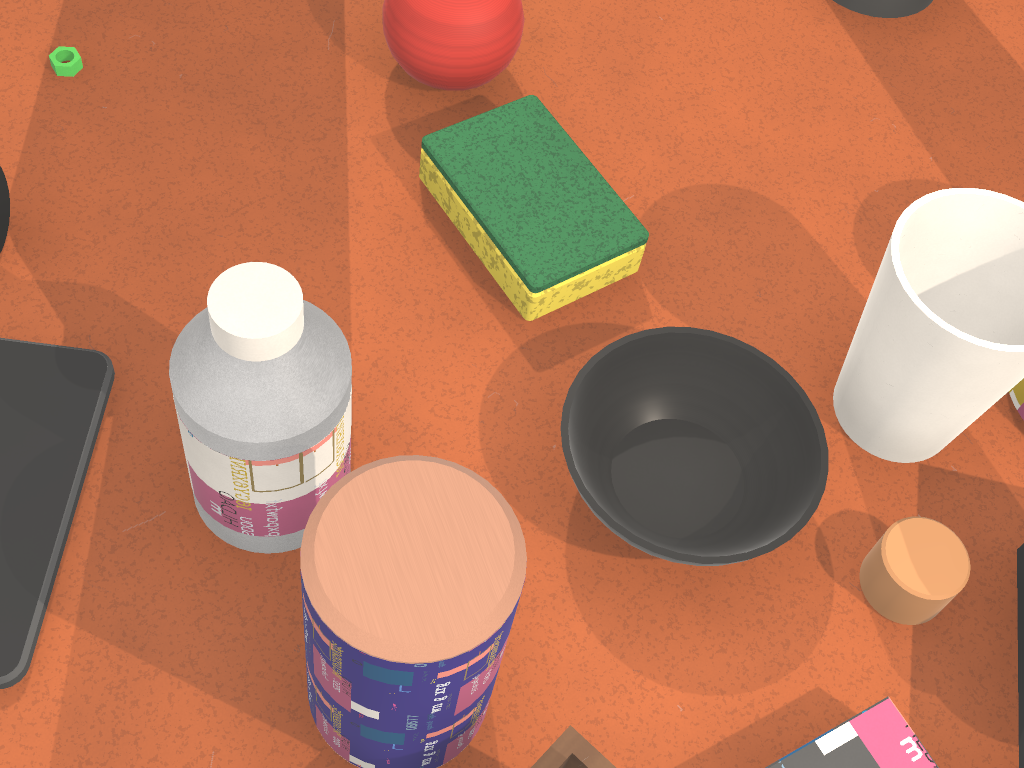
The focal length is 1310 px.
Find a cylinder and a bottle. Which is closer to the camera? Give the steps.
Cylinder: at (914, 570), depth ≈ 50.1 cm
Bottle: at (262, 407), depth ≈ 42.8 cm
Comparison: 42.8 < 50.1
Closer: bottle
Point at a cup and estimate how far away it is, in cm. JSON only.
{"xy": [921, 357], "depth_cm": 48.9}
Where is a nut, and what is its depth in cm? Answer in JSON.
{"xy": [66, 56], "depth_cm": 62.6}
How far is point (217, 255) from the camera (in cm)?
57.7
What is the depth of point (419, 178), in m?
0.613
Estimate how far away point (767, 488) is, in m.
0.533
